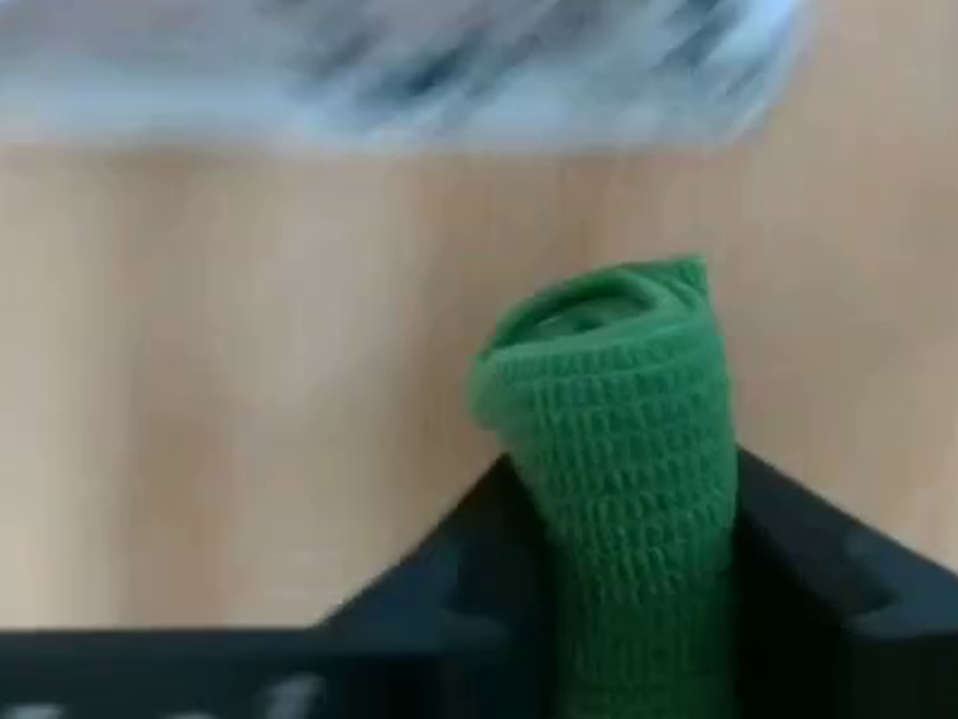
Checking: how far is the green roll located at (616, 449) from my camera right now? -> approximately 7.9 centimetres
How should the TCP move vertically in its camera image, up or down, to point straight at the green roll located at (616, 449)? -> up
